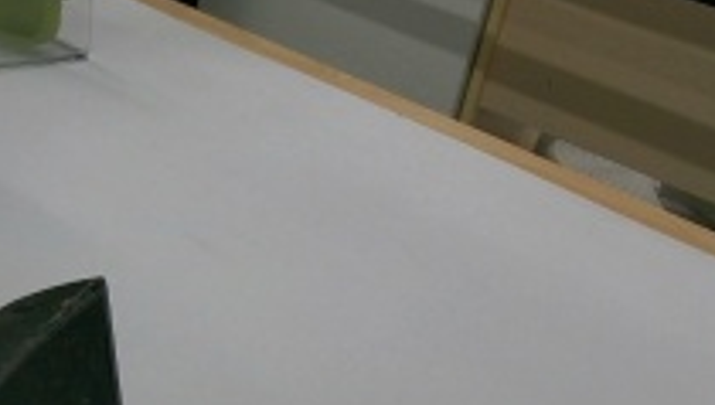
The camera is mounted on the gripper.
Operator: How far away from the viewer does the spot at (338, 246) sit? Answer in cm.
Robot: The spot at (338, 246) has a depth from the camera of 31.3 centimetres.
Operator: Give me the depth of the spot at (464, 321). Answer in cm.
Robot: The spot at (464, 321) sits 28.1 centimetres from the camera.
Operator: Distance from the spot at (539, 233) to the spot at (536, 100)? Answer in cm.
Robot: The segment joining the spot at (536, 100) and the spot at (539, 233) has a length of 121.9 centimetres.
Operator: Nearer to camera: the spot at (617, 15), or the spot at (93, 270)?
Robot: Depth-wise, of the spot at (617, 15) and the spot at (93, 270), the nearer is the spot at (93, 270).
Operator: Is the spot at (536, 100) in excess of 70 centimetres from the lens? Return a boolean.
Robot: true
